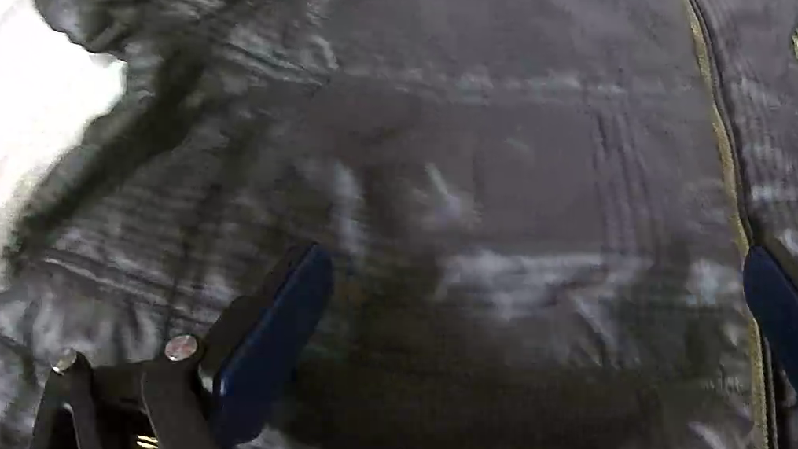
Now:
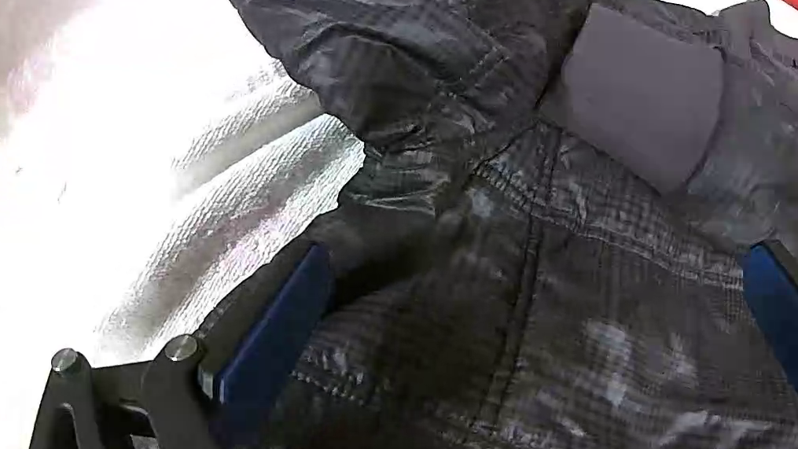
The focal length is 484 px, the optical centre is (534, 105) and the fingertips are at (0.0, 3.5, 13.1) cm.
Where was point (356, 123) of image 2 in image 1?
[83, 39]
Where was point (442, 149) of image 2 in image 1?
[158, 37]
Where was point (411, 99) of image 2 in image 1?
[127, 4]
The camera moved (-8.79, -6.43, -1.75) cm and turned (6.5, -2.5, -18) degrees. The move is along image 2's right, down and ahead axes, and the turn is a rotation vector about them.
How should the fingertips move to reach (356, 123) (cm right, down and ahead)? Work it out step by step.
Match in image 1: (83, 39)
Lens distortion: too large to triangulate
Depth ≈ 15.1 cm
Right of the camera ≈ -5.8 cm
Down from the camera ≈ 0.6 cm
Offset = (right, down, depth) - fingertips = (-5.8, 0.6, 15.1) - (0.0, 3.5, 13.1) = (-5.8, -2.9, 2.0) cm
Between the fingers? no
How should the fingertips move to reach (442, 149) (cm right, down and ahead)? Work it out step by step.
Match in image 1: (158, 37)
Lens distortion: too large to triangulate
Depth ≈ 16.4 cm
Right of the camera = (x - centre x) · depth / focal length = (442 - 534) · 16.4 / 484 = -3.1 cm
Down from the camera = (y - centre y) · depth / focal length = (149 - 105) · 16.4 / 484 = 1.5 cm
Offset = (right, down, depth) - fingertips = (-3.1, 1.5, 16.4) - (0.0, 3.5, 13.1) = (-3.1, -2.0, 3.3) cm
Between the fingers? no
